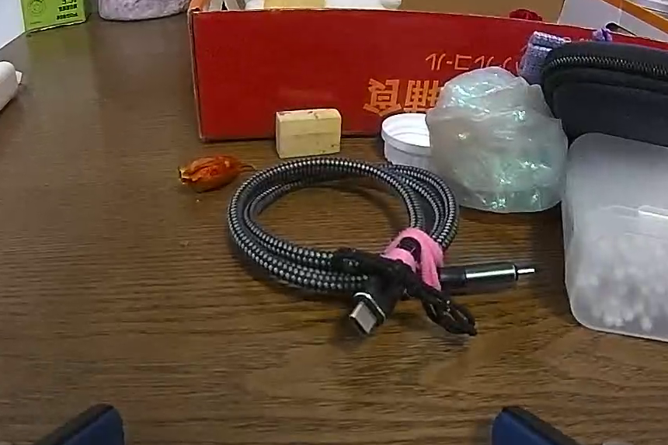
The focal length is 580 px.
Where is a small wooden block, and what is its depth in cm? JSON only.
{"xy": [309, 133], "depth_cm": 27.6}
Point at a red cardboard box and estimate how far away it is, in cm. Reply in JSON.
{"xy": [314, 61], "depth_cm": 26.8}
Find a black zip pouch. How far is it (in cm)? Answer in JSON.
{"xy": [633, 85], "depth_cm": 16.9}
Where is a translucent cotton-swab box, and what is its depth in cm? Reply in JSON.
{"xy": [648, 240], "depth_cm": 16.1}
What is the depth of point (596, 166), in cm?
20.1
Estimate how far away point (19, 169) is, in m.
0.281
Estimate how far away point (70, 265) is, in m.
0.215
